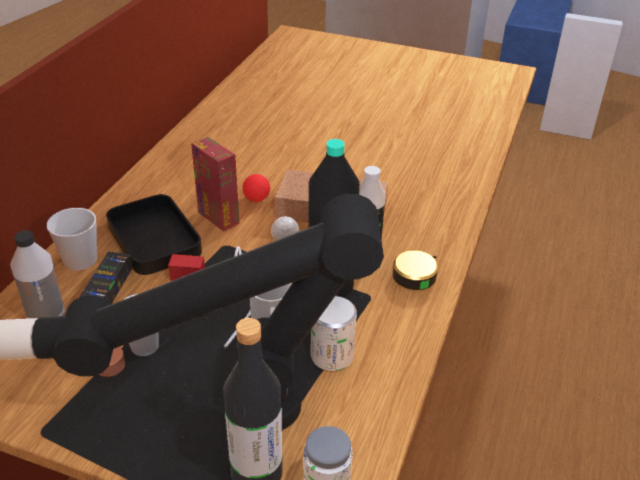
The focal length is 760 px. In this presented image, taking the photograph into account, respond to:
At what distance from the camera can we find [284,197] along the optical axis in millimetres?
1579

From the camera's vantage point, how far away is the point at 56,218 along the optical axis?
1.458m

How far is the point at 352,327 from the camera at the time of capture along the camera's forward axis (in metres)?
1.233

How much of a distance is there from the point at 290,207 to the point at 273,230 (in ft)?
0.302

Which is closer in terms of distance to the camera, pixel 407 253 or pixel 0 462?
pixel 407 253

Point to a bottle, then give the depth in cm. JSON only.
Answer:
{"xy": [253, 410], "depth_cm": 97.8}

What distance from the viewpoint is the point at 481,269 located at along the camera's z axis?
8.463ft

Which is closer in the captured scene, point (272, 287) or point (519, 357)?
point (272, 287)

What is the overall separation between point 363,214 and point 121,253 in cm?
64.5

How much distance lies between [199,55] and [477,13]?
134.4 centimetres

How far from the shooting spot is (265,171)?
175.4 cm

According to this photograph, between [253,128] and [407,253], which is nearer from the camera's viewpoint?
[407,253]

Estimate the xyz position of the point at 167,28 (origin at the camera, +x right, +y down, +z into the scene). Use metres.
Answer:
(-0.374, -0.518, 1.864)

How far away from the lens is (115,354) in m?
1.268

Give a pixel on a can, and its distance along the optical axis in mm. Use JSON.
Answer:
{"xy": [334, 336], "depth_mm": 1223}

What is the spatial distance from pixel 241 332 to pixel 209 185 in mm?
658

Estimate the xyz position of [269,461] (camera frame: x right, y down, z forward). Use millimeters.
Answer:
(-70, 308, 1057)

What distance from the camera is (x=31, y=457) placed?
1153mm

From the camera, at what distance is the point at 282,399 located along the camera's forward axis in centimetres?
117.5
